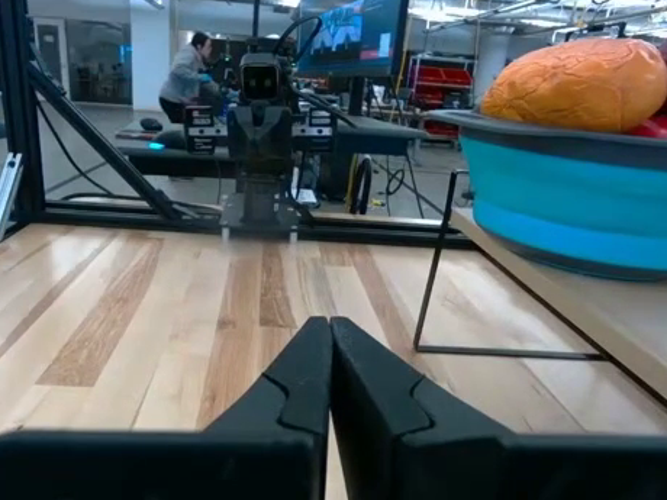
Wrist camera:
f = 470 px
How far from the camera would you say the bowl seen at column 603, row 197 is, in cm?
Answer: approximately 25.5cm
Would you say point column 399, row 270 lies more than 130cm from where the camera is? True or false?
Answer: false
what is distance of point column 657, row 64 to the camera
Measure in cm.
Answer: approximately 24.9cm
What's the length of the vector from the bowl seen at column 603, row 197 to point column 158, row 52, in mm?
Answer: approximately 4433mm
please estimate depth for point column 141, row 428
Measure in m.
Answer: approximately 0.321m
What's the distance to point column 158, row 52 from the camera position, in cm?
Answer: approximately 399.9cm
